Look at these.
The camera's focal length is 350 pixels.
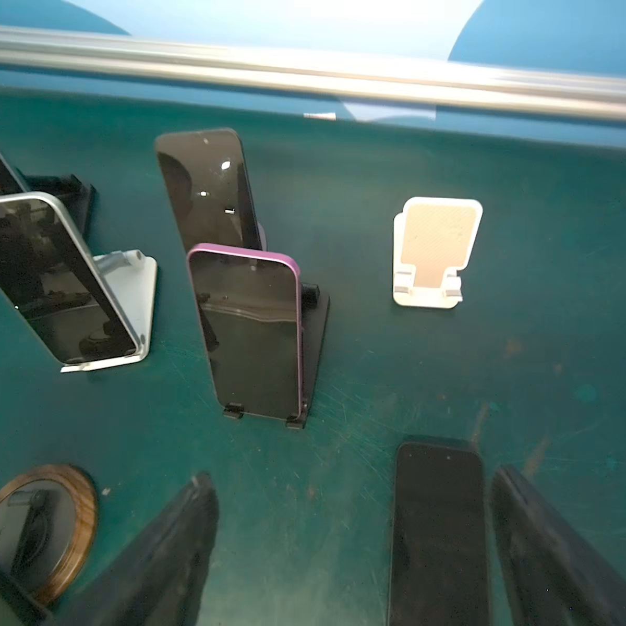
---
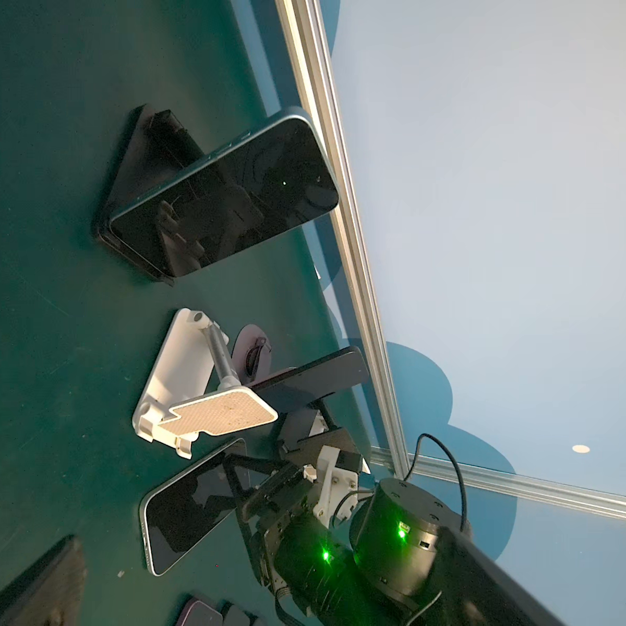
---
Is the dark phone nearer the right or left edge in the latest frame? left
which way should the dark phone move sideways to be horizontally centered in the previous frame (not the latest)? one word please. left
